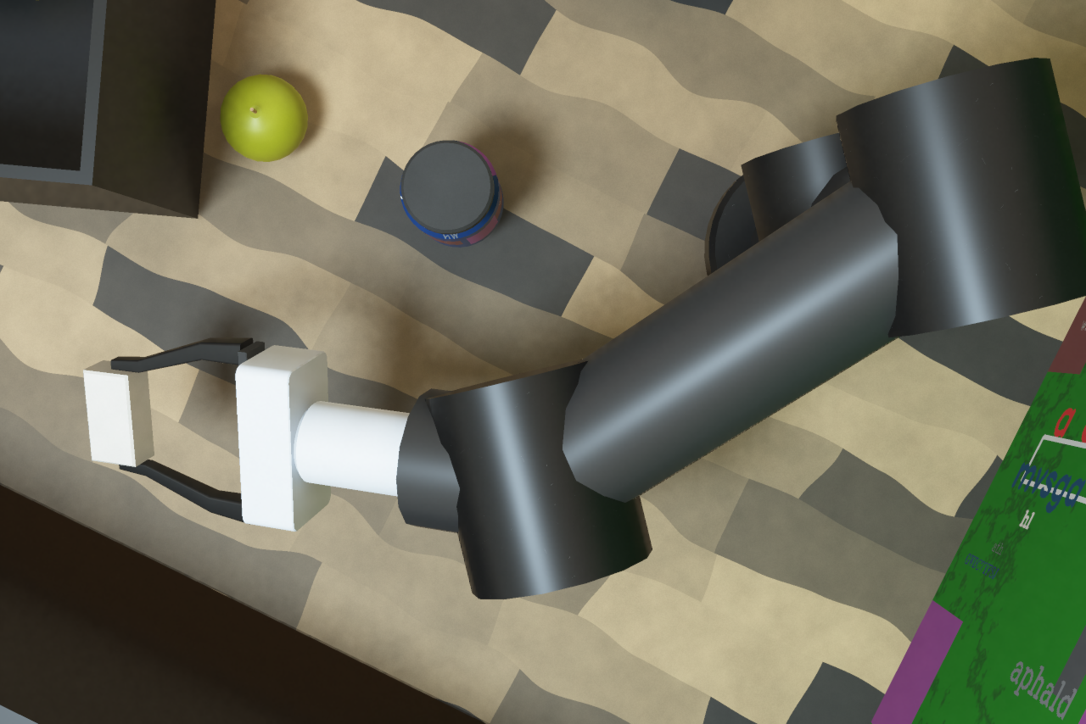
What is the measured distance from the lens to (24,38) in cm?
95.4

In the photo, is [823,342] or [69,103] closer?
[823,342]

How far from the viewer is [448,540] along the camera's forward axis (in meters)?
0.96

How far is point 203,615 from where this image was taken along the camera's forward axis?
1.04m

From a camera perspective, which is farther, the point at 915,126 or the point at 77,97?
the point at 77,97

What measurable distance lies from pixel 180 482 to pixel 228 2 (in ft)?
1.19

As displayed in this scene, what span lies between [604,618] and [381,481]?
0.915 feet

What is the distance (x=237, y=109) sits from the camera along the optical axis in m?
0.90

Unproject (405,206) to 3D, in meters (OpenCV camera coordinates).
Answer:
(-0.088, -0.100, 0.849)

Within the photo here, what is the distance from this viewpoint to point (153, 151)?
33.21 inches

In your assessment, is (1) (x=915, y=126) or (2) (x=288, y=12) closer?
(1) (x=915, y=126)

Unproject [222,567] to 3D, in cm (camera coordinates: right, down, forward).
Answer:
(-23.4, 15.1, 96.5)

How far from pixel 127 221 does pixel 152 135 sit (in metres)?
0.14

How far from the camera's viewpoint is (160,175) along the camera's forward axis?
2.828 feet

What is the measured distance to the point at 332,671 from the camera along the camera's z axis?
1058 mm

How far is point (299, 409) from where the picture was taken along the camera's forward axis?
76.7cm

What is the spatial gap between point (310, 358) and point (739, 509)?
353 millimetres
